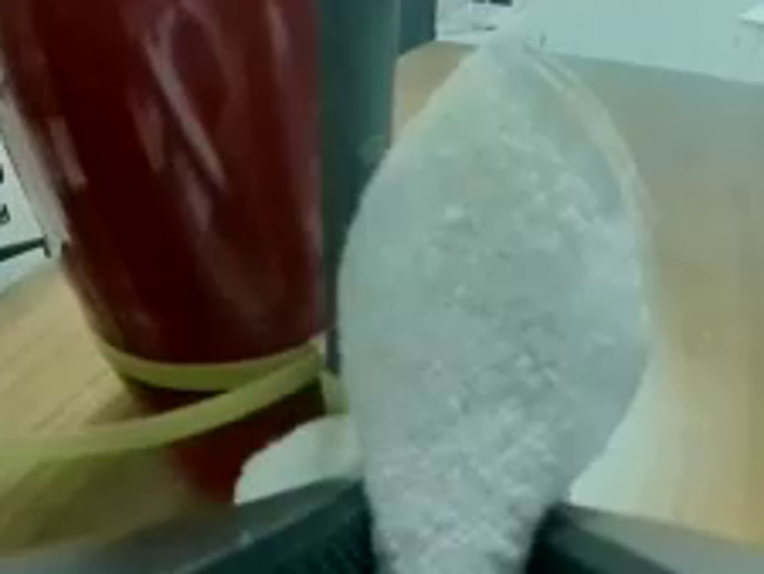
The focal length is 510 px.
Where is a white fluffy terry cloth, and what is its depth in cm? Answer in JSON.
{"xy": [494, 276], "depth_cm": 7.7}
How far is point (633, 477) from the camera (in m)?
0.183
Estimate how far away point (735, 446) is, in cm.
19.1
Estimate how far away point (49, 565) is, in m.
0.049
